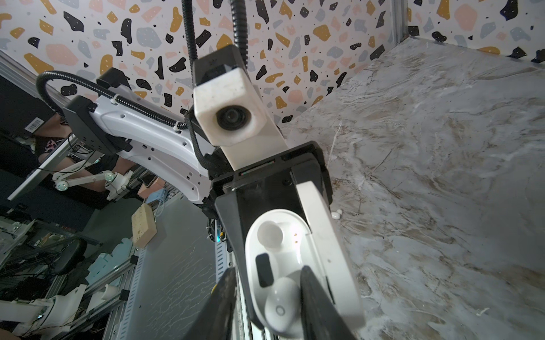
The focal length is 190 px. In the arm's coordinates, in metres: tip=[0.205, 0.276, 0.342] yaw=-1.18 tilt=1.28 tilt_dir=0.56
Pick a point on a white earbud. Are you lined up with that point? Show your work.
White earbud: pixel (282, 302)
Spot straight below the gripper: (273, 281)
Gap right in the picture ≈ 0.005 m
Gap up in the picture ≈ -0.010 m
Picture right, in the arm's axes = (cos(yaw), sin(yaw)) = (cos(-1.18), sin(-1.18)) = (0.381, -0.925)
Picture up, in the arm's axes = (-sin(yaw), cos(yaw)) = (0.925, 0.381)
Move = gap right × picture right + gap up × picture up = 0.005 × (0.381, -0.925) + (-0.010) × (0.925, 0.381) = (-0.007, -0.008) m
Target = tip + move = (0.205, 0.276) + (-0.007, -0.008) = (0.198, 0.268) m
Length of the move = √((-0.007)² + (-0.008)²) = 0.011 m
Lined up (within 0.02 m)? 0.011 < 0.02, so yes
